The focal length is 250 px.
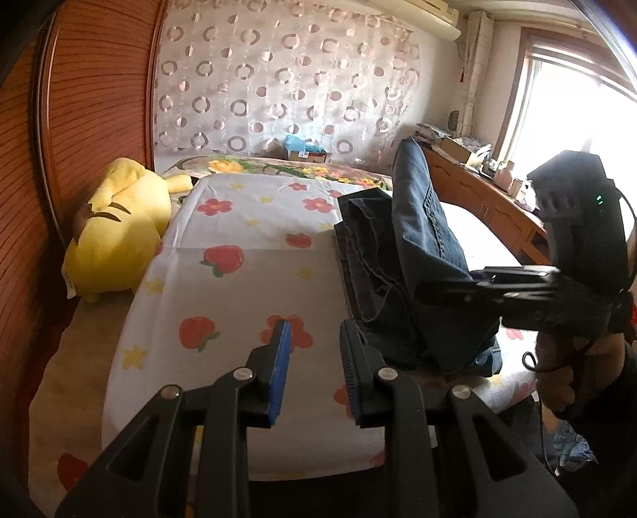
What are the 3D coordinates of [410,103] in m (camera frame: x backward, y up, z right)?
(-1.787, 1.499, 0.874)

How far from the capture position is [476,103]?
1527 mm

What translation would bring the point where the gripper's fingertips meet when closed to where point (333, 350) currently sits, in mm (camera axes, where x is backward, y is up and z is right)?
(-73, -40, 16)

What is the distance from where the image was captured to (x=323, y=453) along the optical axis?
13.3 centimetres

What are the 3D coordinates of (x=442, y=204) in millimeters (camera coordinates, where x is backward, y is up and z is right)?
(-565, 158, 330)

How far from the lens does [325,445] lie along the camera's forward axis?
0.137 m

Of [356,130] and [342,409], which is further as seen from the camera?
[356,130]

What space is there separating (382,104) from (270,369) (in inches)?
90.77

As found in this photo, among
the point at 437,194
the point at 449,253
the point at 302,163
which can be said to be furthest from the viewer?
the point at 437,194

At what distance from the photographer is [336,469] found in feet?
0.426

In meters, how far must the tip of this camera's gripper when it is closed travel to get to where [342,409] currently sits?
0.084

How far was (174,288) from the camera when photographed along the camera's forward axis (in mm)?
217

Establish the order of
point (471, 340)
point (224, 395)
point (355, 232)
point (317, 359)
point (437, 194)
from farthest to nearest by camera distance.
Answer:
point (437, 194), point (355, 232), point (317, 359), point (471, 340), point (224, 395)

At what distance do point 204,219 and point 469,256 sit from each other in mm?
446

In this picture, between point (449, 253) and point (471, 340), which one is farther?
point (449, 253)

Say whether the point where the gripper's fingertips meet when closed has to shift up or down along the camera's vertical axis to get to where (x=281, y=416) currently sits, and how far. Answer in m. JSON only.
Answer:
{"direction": "down", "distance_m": 0.074}

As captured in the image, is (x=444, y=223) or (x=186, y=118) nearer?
(x=444, y=223)

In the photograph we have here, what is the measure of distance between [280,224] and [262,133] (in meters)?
1.834

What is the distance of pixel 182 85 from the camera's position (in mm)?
1325

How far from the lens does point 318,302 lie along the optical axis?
24.4 cm

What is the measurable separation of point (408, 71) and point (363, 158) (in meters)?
1.001

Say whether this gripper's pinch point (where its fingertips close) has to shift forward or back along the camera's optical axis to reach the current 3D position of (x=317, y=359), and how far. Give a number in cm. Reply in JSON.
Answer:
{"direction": "forward", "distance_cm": 6.3}

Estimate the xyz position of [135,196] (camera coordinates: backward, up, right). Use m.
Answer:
(-0.448, 0.161, -0.427)

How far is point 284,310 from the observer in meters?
0.228

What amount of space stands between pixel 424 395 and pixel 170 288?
235 mm

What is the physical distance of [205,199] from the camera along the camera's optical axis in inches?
14.17

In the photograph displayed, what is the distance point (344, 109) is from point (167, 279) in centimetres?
210.0
